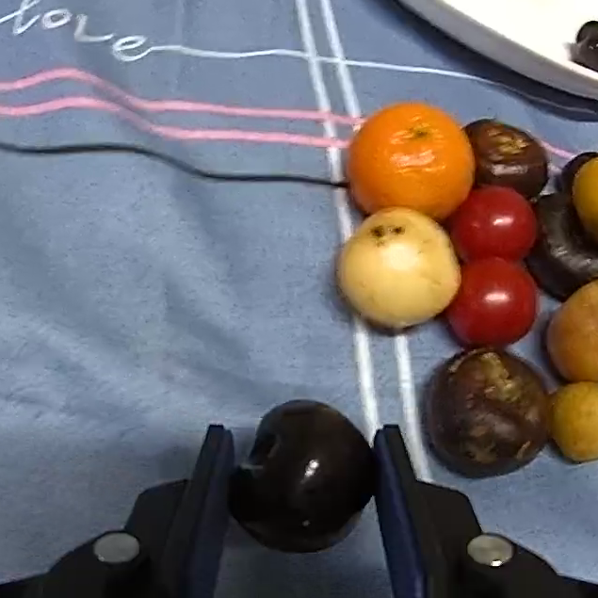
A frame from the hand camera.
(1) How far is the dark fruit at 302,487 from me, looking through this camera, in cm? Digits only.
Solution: 10.5
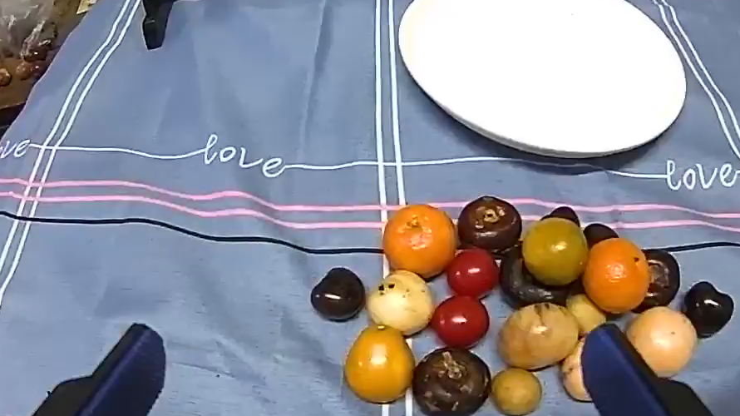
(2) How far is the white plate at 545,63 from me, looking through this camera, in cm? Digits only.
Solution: 43.4
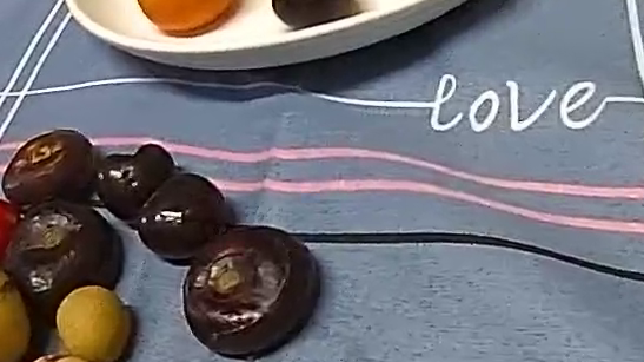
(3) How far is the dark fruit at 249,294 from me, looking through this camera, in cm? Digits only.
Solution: 21.7
